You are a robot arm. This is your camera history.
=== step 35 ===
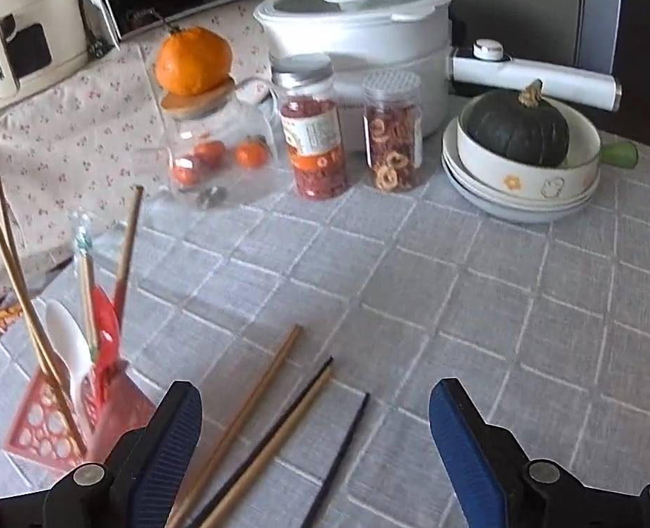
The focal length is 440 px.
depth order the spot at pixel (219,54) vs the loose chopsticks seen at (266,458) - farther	the spot at pixel (219,54)
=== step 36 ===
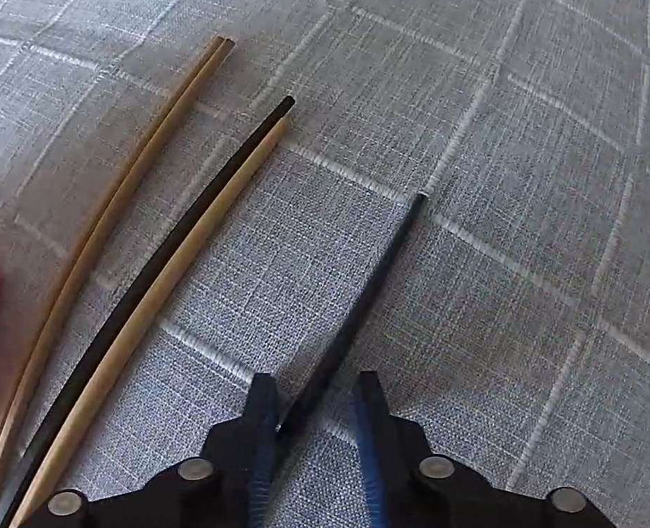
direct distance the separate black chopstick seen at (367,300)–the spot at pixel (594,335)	3.1in
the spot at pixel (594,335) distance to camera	4.9in
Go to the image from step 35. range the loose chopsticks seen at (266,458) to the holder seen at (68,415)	5.6in
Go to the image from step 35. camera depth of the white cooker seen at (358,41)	15.3in
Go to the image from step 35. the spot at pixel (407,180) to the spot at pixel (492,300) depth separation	4.0in
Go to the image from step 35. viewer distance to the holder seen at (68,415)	9.7in
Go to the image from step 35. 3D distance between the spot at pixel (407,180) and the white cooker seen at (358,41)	6.0in
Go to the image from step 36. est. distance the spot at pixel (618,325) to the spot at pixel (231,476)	5.2in
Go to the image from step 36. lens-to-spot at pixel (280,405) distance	4.8in
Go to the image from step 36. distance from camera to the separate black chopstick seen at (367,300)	5.1in
